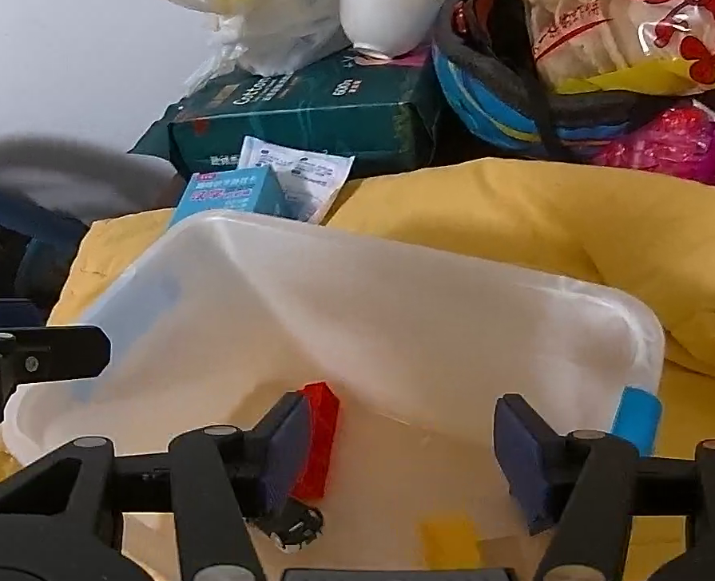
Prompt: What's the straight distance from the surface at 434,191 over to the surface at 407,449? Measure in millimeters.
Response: They're about 219 millimetres apart.

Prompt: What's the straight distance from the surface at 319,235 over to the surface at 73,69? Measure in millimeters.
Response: They're about 745 millimetres apart.

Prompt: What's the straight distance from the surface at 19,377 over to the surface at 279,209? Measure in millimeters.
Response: They're about 359 millimetres apart.

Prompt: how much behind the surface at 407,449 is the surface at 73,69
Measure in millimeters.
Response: Close to 463 millimetres.

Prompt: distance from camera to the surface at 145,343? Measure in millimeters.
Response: I'd estimate 333 millimetres.

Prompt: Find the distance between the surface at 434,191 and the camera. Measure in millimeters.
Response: It's 481 millimetres away.

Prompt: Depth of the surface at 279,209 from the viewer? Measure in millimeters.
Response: The camera is 512 millimetres from the surface at 279,209.

